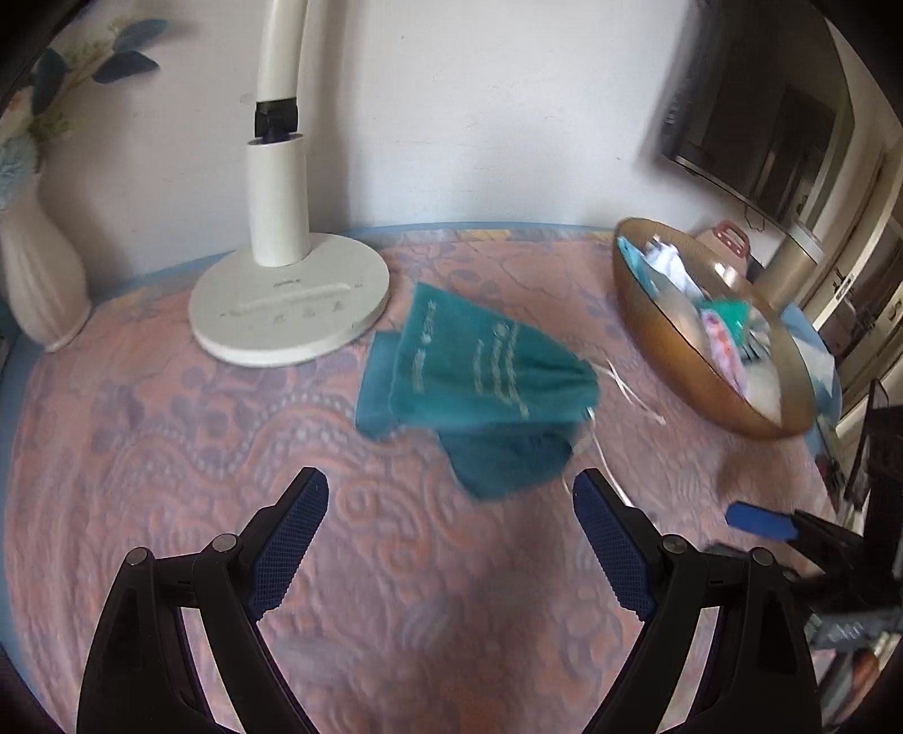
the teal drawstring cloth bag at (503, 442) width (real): 9.0 cm
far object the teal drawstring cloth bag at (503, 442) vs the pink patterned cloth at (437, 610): the teal drawstring cloth bag
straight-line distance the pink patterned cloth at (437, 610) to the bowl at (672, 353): 20.6 cm
